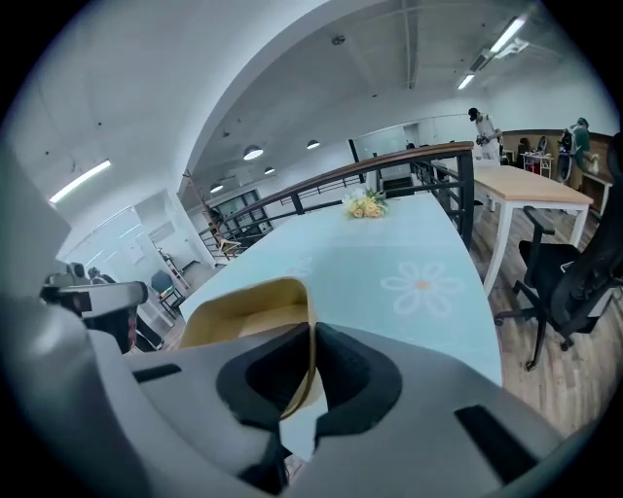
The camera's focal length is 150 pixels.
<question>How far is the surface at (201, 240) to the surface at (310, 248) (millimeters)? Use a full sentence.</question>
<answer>From the surface at (201, 240) to the surface at (310, 248) it is 3846 millimeters.</answer>
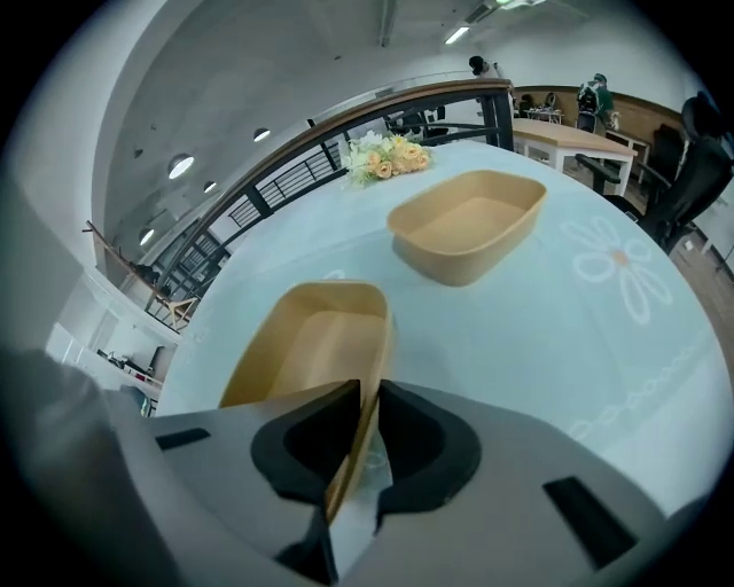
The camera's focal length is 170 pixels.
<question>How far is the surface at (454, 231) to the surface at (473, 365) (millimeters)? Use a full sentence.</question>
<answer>From the surface at (454, 231) to the surface at (473, 365) it is 156 millimeters.</answer>
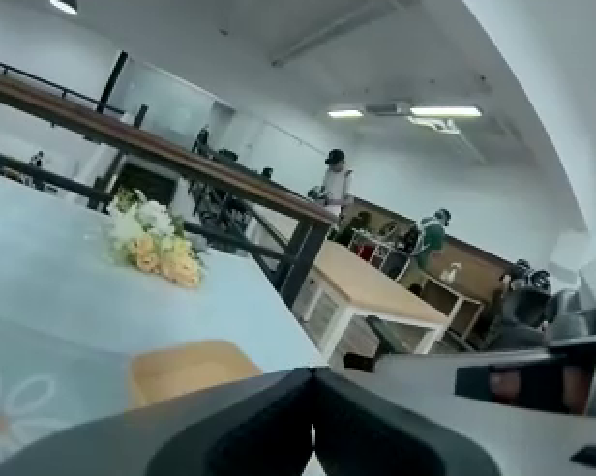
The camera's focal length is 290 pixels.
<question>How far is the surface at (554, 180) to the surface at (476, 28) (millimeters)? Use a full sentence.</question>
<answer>From the surface at (554, 180) to the surface at (476, 28) it is 1838 millimeters.</answer>
